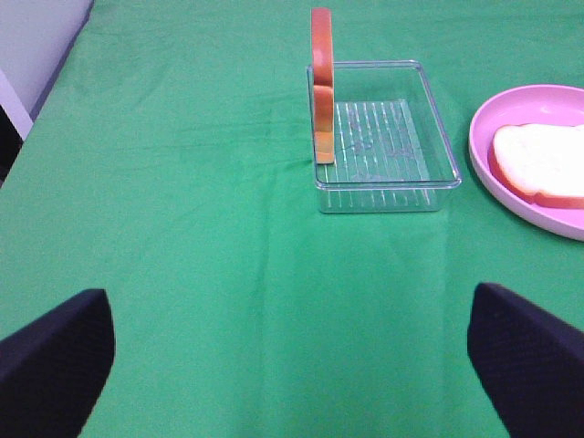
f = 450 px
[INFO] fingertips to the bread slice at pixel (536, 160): 0.42 metres.
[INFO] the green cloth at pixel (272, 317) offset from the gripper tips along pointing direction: 0.22 metres.
